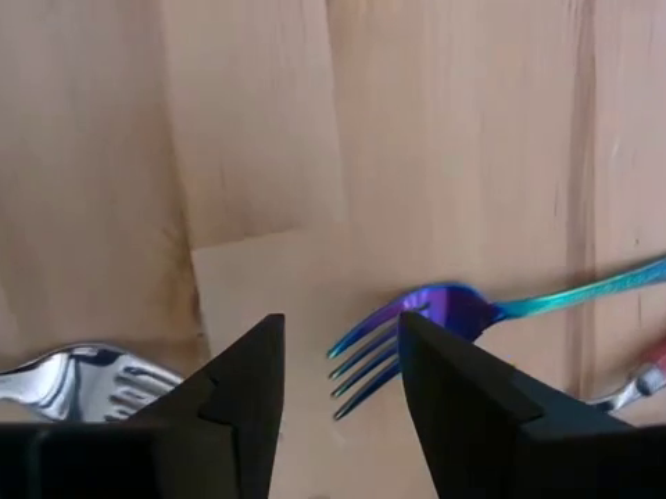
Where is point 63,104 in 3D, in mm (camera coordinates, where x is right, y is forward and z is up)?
(-61, 97, 33)

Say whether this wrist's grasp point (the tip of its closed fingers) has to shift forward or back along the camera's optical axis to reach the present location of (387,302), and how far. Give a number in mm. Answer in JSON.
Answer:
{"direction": "forward", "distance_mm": 28}

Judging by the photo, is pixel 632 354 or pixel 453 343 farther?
pixel 632 354

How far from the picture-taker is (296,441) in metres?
0.134

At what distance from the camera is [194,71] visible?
10.6cm

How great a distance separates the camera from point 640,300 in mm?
181

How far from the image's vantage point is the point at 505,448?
0.063 meters

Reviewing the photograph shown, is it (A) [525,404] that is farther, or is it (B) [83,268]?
(B) [83,268]

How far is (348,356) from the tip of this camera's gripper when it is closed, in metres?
0.030

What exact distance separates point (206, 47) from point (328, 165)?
4.2cm

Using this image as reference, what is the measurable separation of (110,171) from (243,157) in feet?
0.105

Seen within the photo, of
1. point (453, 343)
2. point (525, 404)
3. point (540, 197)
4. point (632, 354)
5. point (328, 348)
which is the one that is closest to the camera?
point (525, 404)

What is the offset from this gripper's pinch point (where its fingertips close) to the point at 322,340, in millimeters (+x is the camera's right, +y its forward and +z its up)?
(-7, 22, -8)

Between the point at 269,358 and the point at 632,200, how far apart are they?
6.08 inches

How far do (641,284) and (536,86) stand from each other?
0.092m

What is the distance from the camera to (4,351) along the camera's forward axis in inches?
3.97

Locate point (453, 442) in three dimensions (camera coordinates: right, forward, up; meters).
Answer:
(0.021, 0.079, -0.033)

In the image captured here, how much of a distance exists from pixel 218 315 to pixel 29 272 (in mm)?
46

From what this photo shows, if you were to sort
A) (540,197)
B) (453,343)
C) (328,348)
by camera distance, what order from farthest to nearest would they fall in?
(540,197)
(328,348)
(453,343)

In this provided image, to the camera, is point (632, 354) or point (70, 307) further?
point (632, 354)

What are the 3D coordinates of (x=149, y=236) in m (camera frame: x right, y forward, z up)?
(-0.046, 0.109, 0.003)

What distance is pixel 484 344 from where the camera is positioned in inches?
6.11

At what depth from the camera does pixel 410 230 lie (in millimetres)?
137

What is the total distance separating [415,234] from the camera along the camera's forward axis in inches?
5.42

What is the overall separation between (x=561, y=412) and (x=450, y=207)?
0.085 meters

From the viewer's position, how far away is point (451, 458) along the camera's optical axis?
0.080 metres

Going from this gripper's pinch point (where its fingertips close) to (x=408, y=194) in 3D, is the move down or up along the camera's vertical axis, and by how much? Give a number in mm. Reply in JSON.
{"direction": "up", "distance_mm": 35}
